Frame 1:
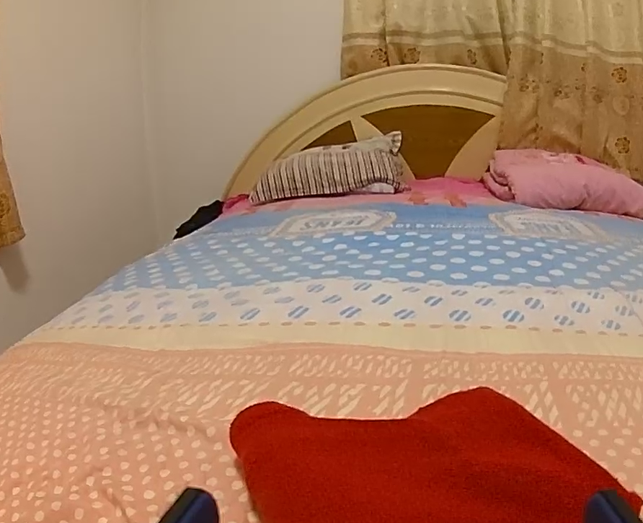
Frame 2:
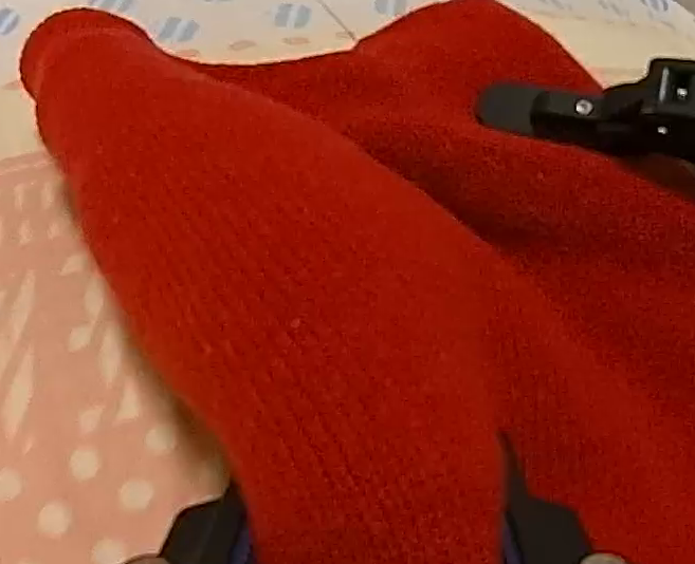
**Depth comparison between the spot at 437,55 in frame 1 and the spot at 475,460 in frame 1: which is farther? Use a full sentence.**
Seen from the camera, of the spot at 437,55 in frame 1 and the spot at 475,460 in frame 1 the further one is the spot at 437,55 in frame 1.

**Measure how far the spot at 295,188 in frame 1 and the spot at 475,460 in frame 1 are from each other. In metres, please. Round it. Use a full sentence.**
The real-world distance between the spot at 295,188 in frame 1 and the spot at 475,460 in frame 1 is approximately 1.6m.

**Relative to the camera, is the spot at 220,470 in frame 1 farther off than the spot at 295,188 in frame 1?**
no

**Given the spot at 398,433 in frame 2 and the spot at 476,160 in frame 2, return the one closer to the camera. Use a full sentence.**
Comparing the spot at 398,433 in frame 2 with the spot at 476,160 in frame 2, the nearer to the camera is the spot at 398,433 in frame 2.

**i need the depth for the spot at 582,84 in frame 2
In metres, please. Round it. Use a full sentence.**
The camera is separated from the spot at 582,84 in frame 2 by 0.2m.

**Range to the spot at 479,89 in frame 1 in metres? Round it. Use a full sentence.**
The photo places the spot at 479,89 in frame 1 at a depth of 1.7m.

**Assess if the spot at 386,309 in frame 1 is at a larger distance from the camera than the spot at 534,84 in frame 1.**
no

